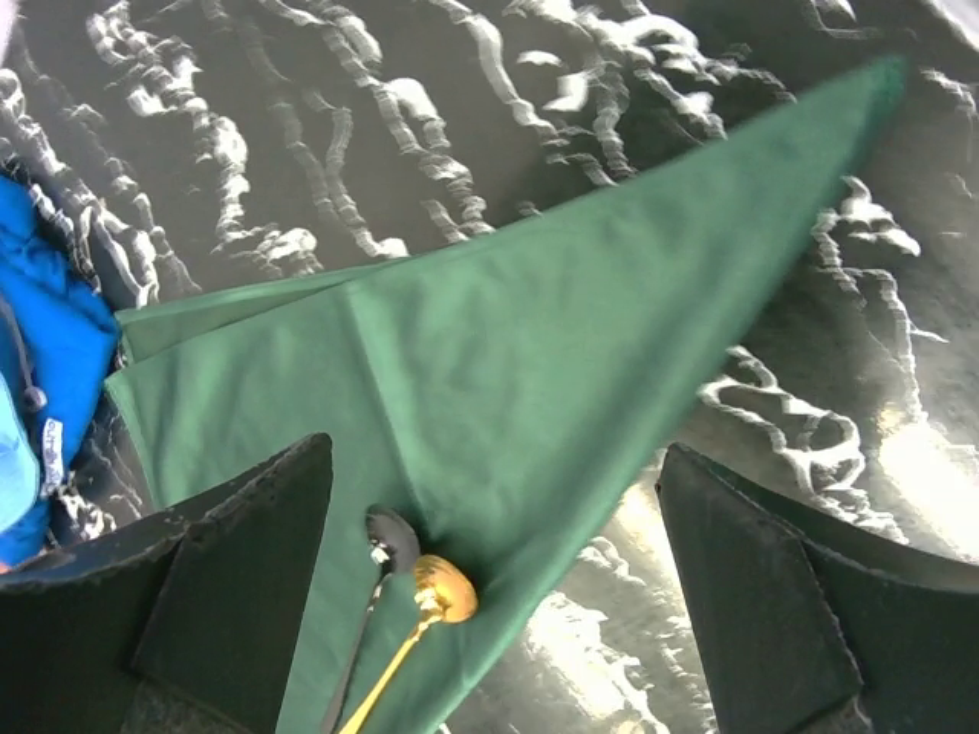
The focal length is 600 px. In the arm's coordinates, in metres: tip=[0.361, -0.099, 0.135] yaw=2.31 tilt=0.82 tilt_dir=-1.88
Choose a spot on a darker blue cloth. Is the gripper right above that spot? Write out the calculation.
Darker blue cloth: at (48, 354)
Spot straight below the gripper: (627, 372)
Gap right in the picture ≈ -0.409 m
Gap up in the picture ≈ -0.013 m (measured parallel to the ground, though from here the point appears above the landing spot)
Picture right, in the arm's axes = (cos(yaw), sin(yaw)) = (cos(2.31), sin(2.31)) = (-0.674, 0.739)
Picture up, in the arm's axes = (-sin(yaw), cos(yaw)) = (-0.739, -0.674)
Move = gap right * picture right + gap up * picture up = -0.409 * (-0.674, 0.739) + (-0.013) * (-0.739, -0.674) = (0.285, -0.293) m
Goal = tip + move = (0.361, -0.099) + (0.285, -0.293) = (0.646, -0.392) m
Length of the move = sqrt(0.285^2 + (-0.293)^2) = 0.409 m
Lined up (within 0.02 m)? 0.409 >= 0.02, so no
